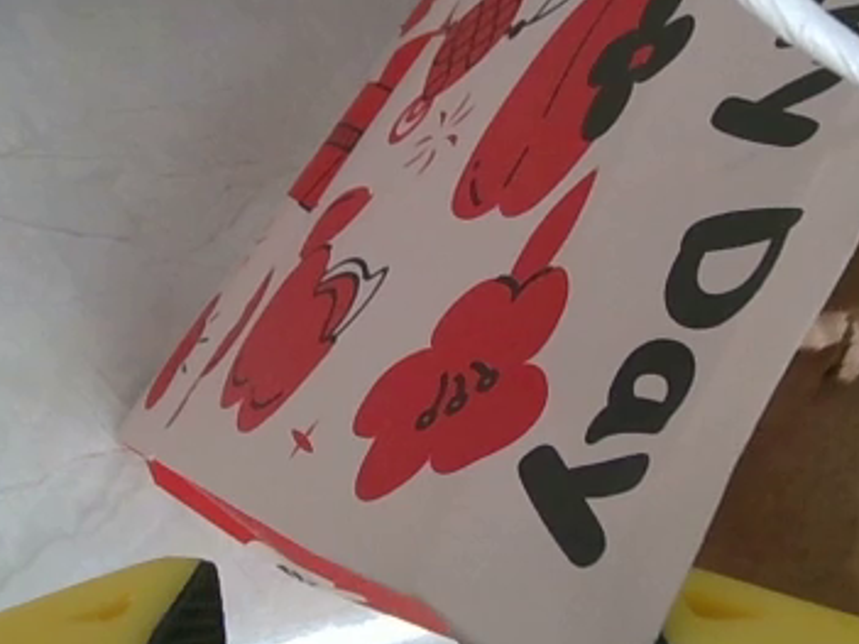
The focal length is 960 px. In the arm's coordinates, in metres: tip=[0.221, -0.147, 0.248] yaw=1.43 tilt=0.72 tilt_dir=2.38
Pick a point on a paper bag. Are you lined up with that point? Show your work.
Paper bag: at (478, 380)
Spot straight below the gripper: (61, 434)
Error right in the image ≈ 0.020 m
Error up in the image ≈ 0.021 m
Image right, in the arm's axes = (cos(yaw), sin(yaw)) = (cos(1.43), sin(1.43)) = (0.140, 0.990)
Image up, in the arm's axes = (-sin(yaw), cos(yaw)) = (-0.990, 0.140)
Move = error right × image right + error up × image up = 0.020 × (0.140, 0.990) + 0.021 × (-0.990, 0.140) = (-0.018, 0.023) m
Goal = tip + move = (0.221, -0.147) + (-0.018, 0.023) = (0.203, -0.124) m
Distance to move = √((-0.018)² + 0.023²) = 0.029 m
Lined up (within 0.02 m)? 0.029 ≥ 0.02, so no
